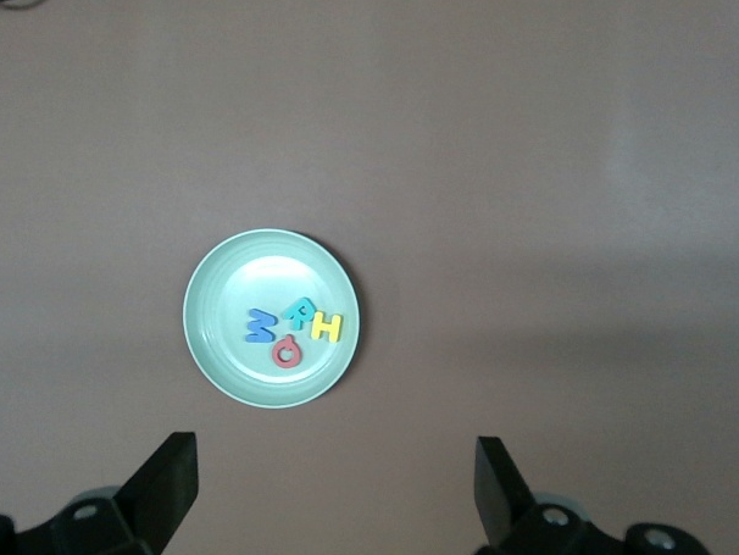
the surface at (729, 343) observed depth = 496 mm
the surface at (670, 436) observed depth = 509 mm
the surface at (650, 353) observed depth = 505 mm
